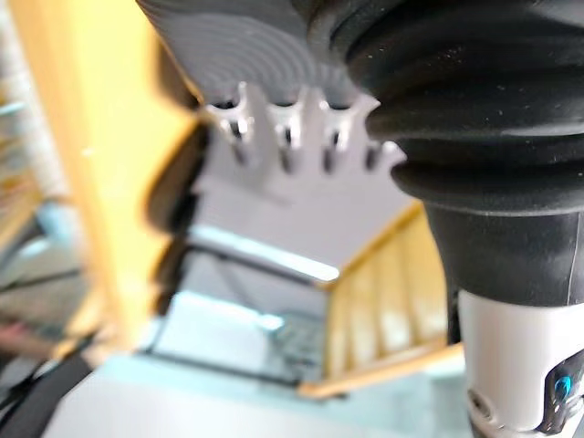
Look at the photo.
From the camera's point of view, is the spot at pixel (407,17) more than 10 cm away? no
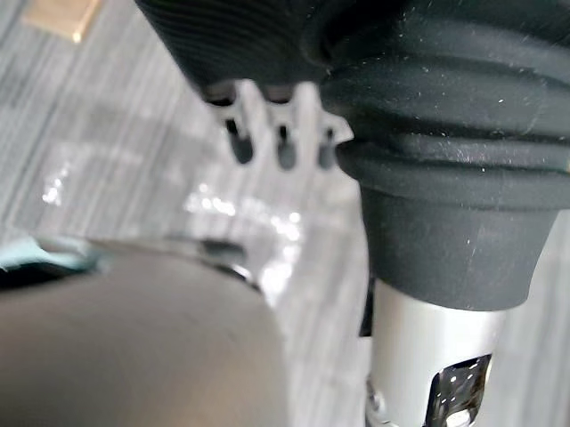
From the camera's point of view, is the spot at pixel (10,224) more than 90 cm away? no
